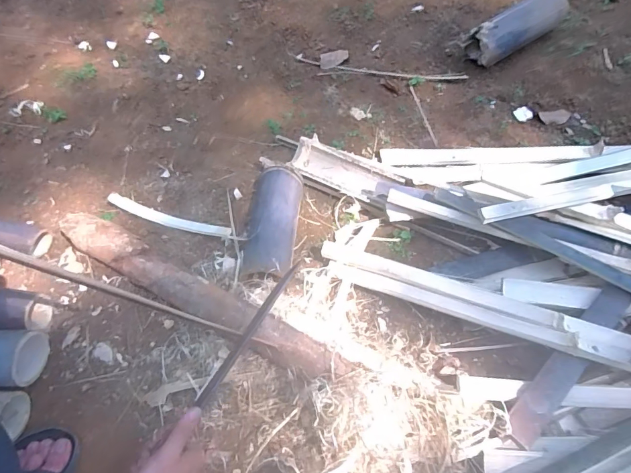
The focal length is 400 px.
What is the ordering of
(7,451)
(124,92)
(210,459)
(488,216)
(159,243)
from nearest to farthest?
1. (7,451)
2. (210,459)
3. (488,216)
4. (159,243)
5. (124,92)

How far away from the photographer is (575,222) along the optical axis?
736 millimetres

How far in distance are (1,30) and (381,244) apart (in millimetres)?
1191

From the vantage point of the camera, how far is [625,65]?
1121mm

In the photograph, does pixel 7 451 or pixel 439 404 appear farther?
pixel 439 404

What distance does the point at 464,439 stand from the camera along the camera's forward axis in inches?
23.38

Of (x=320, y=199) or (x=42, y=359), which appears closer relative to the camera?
(x=42, y=359)

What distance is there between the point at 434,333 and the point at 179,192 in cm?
57.8

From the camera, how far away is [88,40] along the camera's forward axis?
1081 millimetres

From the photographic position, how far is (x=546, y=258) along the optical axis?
2.491 ft

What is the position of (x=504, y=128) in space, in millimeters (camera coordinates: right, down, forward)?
(474, -270, 1004)

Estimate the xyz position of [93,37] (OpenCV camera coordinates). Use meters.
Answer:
(-0.610, -0.547, 1.090)

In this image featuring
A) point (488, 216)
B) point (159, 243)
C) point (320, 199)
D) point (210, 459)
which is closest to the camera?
point (210, 459)

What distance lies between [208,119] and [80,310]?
1.692 feet

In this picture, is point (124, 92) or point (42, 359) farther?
point (124, 92)

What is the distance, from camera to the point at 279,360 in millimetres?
625

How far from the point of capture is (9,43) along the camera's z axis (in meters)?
1.062

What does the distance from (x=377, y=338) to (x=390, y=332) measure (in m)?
0.028

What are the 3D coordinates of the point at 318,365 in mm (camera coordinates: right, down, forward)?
(5, 201, 620)

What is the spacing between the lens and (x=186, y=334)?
2.215 ft

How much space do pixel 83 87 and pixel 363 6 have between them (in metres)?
0.843

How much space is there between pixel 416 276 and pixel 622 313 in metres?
0.346

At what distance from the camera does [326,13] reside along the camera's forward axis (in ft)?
3.964
